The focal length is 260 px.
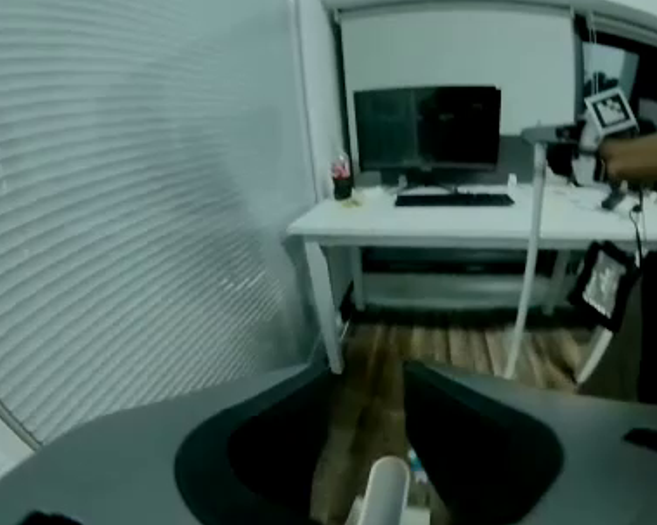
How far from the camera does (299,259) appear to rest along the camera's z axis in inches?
41.33

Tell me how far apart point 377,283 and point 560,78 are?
1.607m

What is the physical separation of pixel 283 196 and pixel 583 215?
105.9 centimetres

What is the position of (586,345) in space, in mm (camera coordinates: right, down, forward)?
(1314, 467, 945)

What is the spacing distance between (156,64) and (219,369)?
27.90 inches

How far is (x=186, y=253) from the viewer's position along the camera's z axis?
1.773ft

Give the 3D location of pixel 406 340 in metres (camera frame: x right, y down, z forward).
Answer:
(0.399, 0.414, 1.297)

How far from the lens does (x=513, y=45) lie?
2.798 ft

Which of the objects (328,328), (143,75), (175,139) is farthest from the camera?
(328,328)

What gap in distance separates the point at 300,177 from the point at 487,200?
0.734 meters

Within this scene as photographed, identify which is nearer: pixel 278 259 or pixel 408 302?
pixel 278 259

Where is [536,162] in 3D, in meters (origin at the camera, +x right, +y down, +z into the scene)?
(0.376, -0.182, 0.365)

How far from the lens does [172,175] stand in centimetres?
48.6

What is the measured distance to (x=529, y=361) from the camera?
996mm

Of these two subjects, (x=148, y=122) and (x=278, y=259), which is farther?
(x=278, y=259)

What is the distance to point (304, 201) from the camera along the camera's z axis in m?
1.065

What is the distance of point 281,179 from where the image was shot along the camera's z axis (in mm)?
895

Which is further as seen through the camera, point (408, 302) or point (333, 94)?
point (408, 302)

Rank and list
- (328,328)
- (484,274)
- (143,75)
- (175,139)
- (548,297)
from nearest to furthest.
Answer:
(143,75), (175,139), (328,328), (548,297), (484,274)

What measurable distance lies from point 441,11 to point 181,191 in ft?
4.794

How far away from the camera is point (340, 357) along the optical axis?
3.788 feet

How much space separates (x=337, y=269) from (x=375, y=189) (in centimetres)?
47.2

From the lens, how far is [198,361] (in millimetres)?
577
